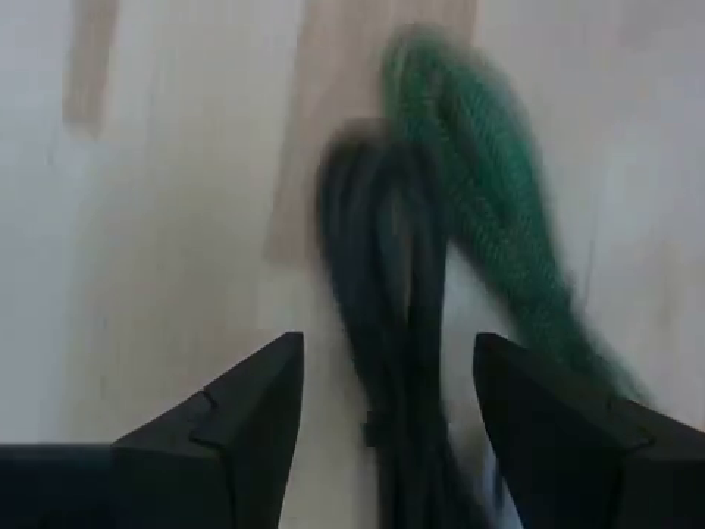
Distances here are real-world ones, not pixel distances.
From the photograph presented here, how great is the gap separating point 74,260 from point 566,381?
0.374 ft

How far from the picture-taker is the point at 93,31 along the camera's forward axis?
122mm

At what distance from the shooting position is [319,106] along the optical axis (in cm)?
12.9

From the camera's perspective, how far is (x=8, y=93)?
11.8 cm

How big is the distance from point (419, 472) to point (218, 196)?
3.50 inches

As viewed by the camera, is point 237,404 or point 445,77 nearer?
point 237,404

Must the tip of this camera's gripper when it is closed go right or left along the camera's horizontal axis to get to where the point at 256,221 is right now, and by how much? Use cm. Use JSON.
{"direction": "left", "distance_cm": 3.4}

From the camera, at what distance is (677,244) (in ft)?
0.472

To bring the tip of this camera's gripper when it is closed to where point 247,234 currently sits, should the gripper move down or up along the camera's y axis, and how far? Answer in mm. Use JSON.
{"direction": "up", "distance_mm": 27}

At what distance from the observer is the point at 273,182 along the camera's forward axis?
127 mm

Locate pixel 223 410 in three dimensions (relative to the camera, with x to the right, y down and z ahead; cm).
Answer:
(-1.8, 2.1, 6.7)

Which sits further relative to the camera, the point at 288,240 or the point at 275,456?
the point at 288,240

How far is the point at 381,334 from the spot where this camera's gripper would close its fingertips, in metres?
0.016

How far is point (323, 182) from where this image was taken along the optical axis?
0.421 feet

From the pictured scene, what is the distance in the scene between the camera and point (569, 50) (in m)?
0.141

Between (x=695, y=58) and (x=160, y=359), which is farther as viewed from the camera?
(x=695, y=58)

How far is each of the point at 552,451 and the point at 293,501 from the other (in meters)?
0.075

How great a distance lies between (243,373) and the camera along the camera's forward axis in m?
0.081

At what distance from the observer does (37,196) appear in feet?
0.386

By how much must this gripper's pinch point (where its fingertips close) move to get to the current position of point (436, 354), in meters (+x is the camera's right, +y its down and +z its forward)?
(0.013, 0.005, 0.018)

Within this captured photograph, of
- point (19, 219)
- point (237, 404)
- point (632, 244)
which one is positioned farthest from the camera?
point (632, 244)

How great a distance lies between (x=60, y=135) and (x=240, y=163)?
4.5cm

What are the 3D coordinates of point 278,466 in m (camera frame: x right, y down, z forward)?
(-0.013, 0.035, 0.083)

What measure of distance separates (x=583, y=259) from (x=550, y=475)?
0.081m

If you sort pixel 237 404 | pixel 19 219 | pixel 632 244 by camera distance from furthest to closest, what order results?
pixel 632 244 > pixel 19 219 > pixel 237 404

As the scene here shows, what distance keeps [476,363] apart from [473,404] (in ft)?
0.095

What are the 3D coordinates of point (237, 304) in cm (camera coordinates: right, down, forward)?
(-3.0, 1.0, 12.4)
